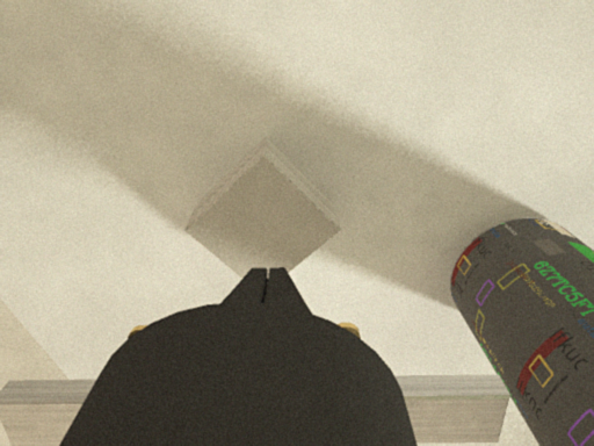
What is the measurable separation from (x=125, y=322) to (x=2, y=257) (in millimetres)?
55

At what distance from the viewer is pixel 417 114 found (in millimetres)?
154

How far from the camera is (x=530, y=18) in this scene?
141 millimetres

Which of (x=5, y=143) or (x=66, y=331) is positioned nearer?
(x=5, y=143)

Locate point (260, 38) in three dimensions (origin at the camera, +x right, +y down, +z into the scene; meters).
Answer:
(-0.012, -0.060, 0.141)

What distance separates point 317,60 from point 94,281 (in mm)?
125

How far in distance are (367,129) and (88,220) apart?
112mm

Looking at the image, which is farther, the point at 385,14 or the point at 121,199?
the point at 121,199

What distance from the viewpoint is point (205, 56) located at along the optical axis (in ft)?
0.470

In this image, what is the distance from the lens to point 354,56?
145mm

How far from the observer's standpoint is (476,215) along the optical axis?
172mm

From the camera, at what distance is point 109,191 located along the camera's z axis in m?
0.163

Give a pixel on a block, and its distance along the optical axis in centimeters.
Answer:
[263, 214], 14.3 centimeters

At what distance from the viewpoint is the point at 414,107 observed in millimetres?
153

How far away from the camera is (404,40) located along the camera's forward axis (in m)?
0.143

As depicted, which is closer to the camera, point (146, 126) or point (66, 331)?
point (146, 126)

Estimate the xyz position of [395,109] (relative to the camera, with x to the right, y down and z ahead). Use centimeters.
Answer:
(3.5, -4.0, 15.3)

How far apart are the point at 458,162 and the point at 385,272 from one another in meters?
0.053
